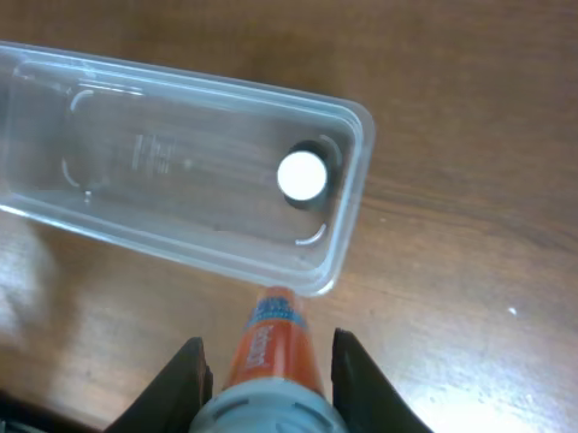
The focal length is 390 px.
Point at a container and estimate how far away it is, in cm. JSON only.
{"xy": [129, 150], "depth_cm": 39.9}
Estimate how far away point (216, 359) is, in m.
0.398
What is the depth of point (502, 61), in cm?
31.4
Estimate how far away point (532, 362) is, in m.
0.328
